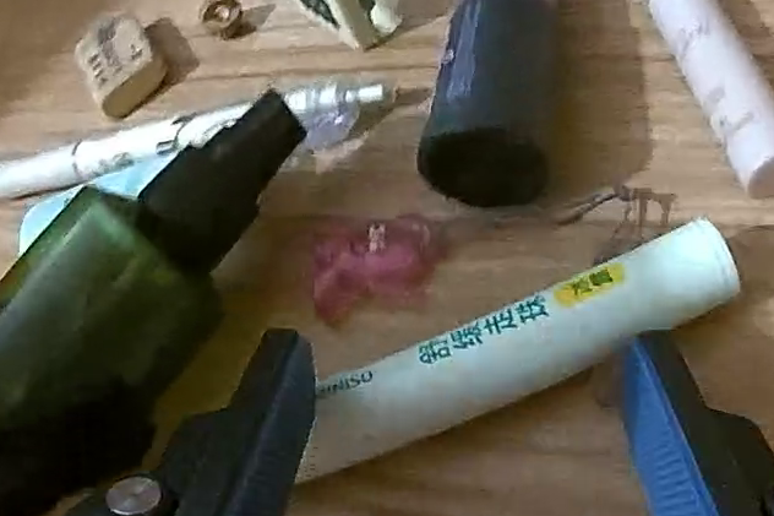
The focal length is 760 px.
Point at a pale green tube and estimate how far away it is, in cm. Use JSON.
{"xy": [546, 337], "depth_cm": 12.0}
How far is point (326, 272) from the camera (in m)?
0.158
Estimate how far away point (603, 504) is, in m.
0.116
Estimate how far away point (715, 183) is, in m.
0.149
